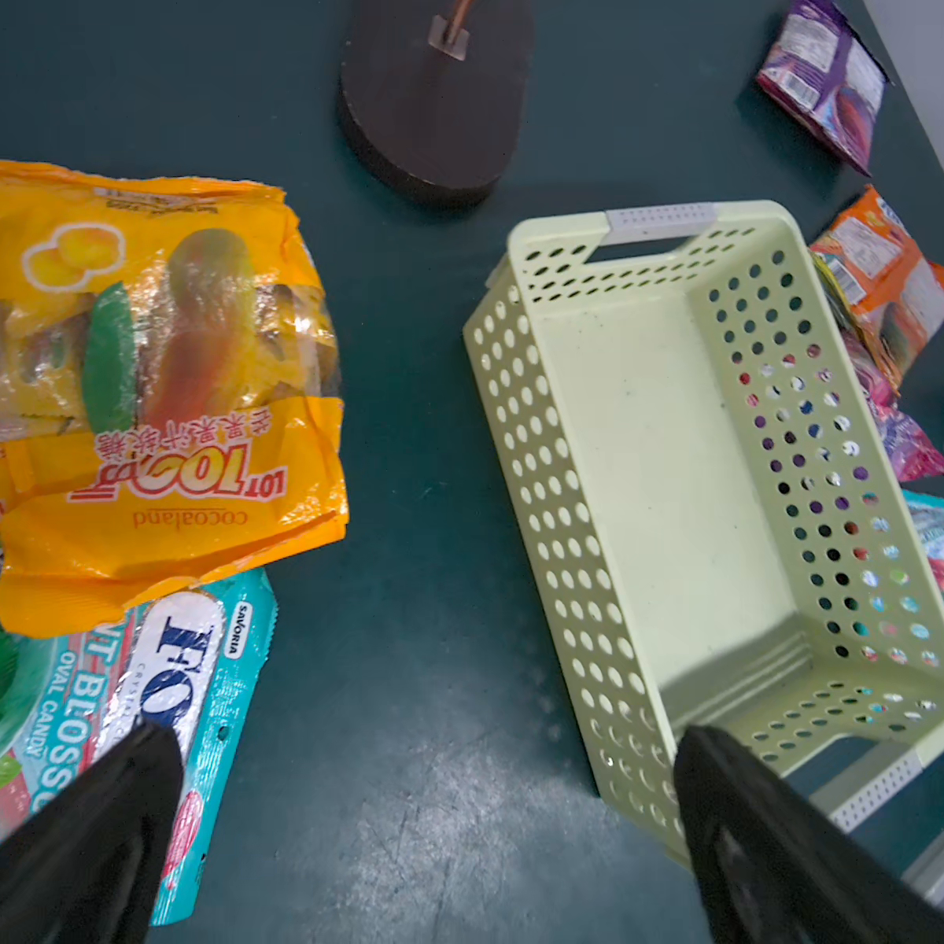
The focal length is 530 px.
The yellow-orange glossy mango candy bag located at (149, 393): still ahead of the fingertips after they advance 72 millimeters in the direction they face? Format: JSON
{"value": true}
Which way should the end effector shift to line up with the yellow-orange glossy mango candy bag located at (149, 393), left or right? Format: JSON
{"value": "left"}
